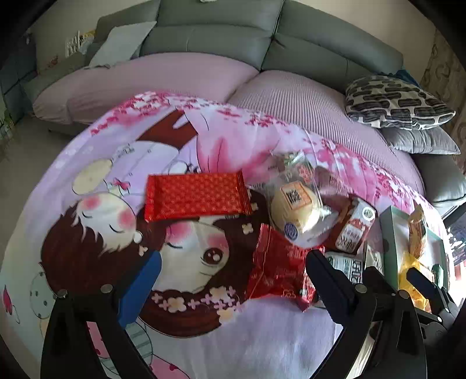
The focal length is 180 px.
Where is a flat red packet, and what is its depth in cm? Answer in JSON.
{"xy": [196, 196], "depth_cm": 19.9}
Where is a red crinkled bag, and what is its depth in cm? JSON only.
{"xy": [277, 268], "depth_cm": 14.1}
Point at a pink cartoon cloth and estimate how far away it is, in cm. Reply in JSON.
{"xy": [116, 233], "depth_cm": 16.7}
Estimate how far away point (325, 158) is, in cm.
29.0
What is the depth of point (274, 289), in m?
0.135
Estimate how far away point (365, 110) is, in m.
0.381
